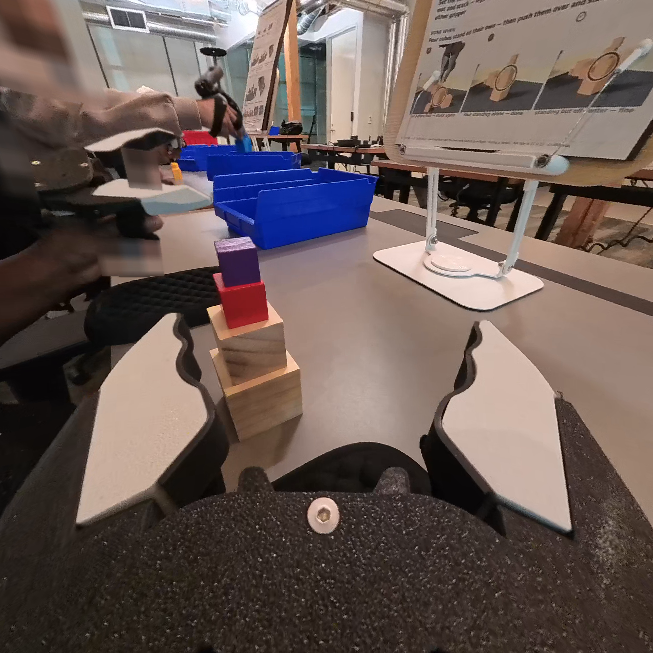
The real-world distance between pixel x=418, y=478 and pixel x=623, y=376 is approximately 0.244 m.
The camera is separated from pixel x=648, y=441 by 0.200 m.
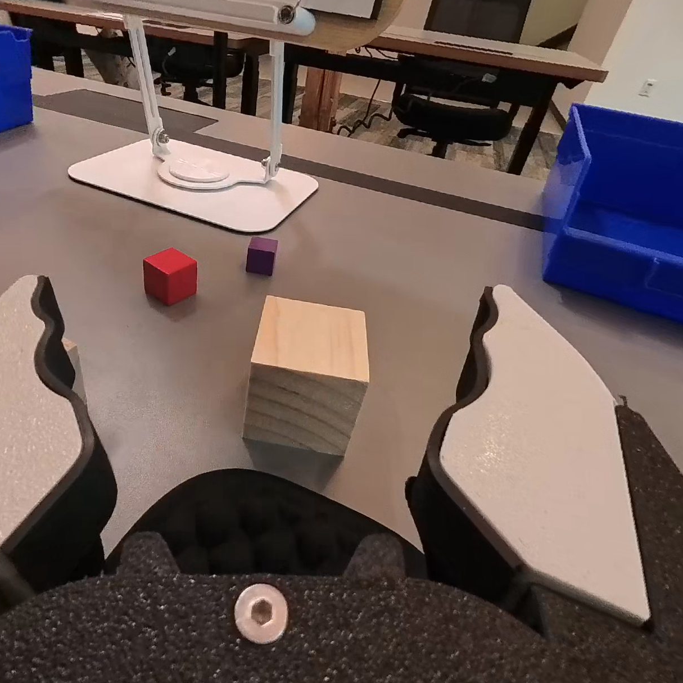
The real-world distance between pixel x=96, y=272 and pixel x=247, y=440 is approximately 0.172 m.
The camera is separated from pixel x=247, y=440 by 0.217 m.
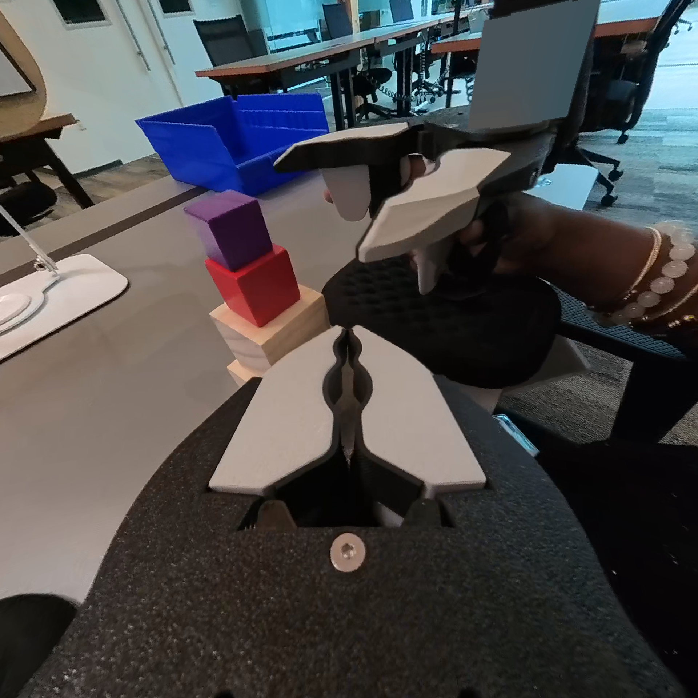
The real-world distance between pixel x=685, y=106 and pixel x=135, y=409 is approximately 4.437 m.
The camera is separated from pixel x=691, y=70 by 3.221 m.
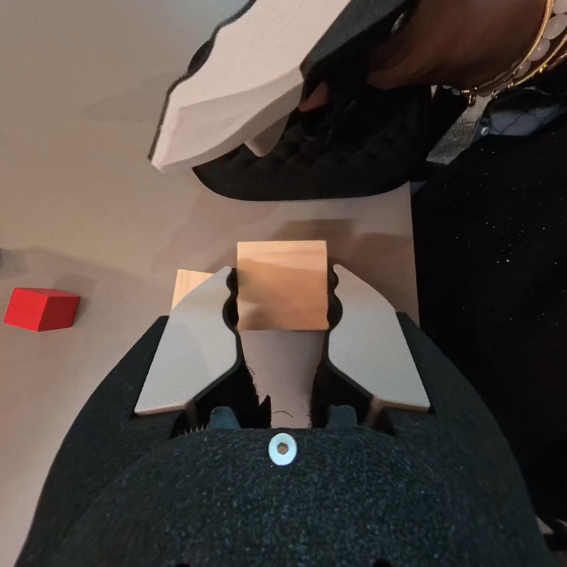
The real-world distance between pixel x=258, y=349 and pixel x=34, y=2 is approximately 0.344 m.
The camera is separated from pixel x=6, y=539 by 0.178 m.
